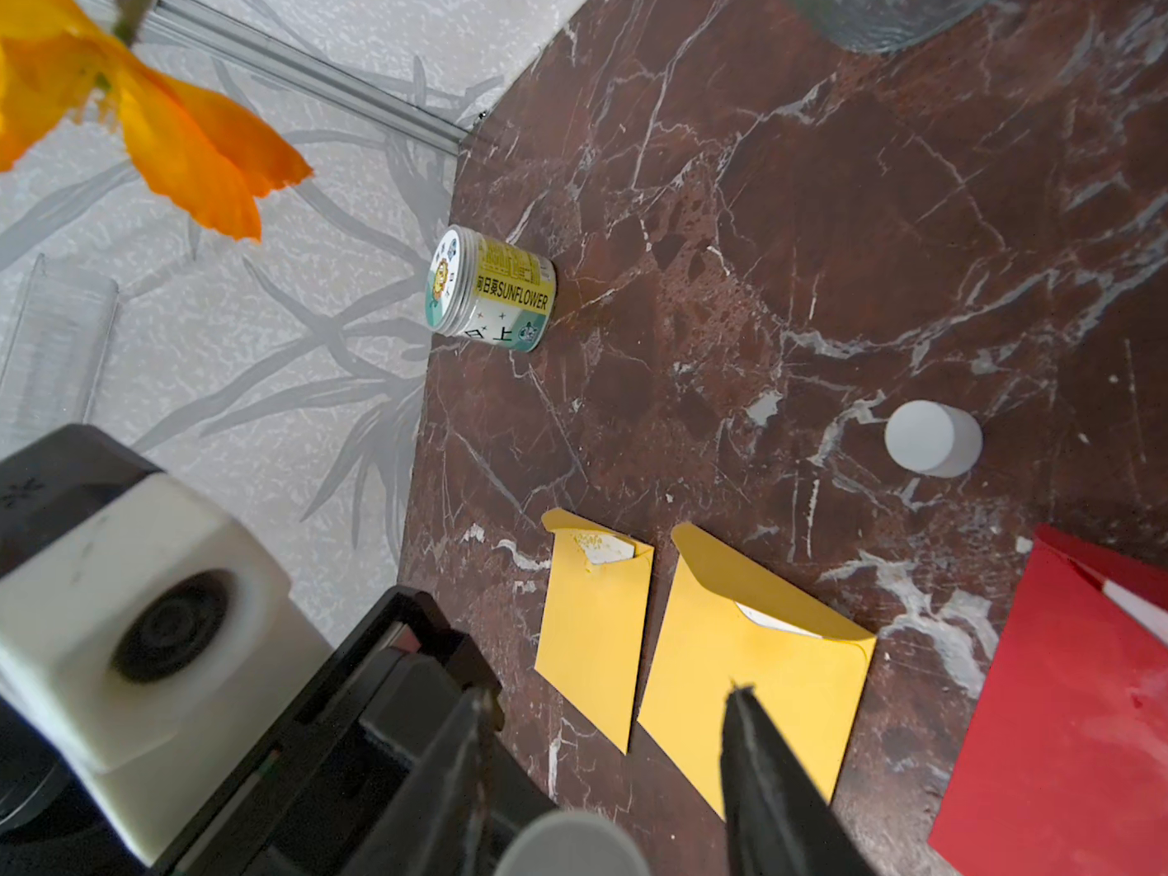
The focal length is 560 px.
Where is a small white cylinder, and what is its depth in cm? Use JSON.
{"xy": [931, 433], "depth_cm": 19.2}
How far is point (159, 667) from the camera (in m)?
0.10
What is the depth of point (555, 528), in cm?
37.9
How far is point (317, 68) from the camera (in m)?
0.70
